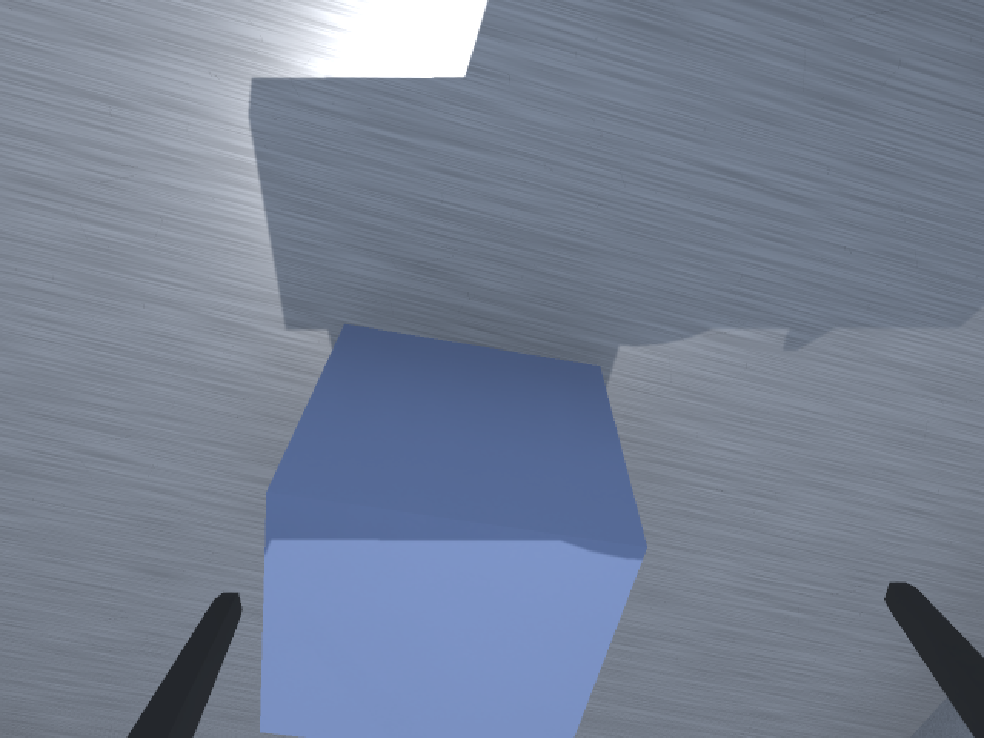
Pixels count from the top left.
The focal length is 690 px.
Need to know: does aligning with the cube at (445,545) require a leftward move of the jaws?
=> yep
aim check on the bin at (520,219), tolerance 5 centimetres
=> yep
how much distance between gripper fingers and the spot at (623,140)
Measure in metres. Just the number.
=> 0.081
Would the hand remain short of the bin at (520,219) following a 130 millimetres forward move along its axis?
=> nope
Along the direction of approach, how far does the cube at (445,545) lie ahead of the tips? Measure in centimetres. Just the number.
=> 0.7
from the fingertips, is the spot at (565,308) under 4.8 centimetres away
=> nope
